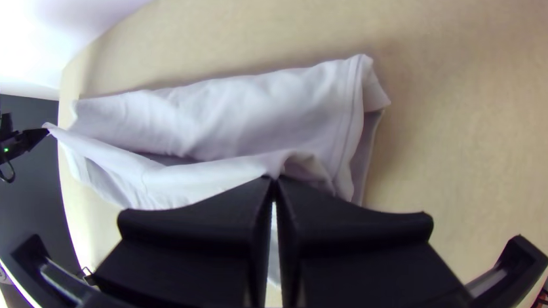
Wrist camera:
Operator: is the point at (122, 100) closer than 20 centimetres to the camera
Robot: no
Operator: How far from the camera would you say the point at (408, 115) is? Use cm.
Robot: 16 centimetres.
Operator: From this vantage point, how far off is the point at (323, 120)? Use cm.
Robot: About 16 centimetres.
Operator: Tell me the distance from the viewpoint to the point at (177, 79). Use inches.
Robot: 10 inches or so.
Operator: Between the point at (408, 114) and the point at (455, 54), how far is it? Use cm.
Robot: That's roughly 7 centimetres.
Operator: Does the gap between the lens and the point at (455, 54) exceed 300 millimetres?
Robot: no
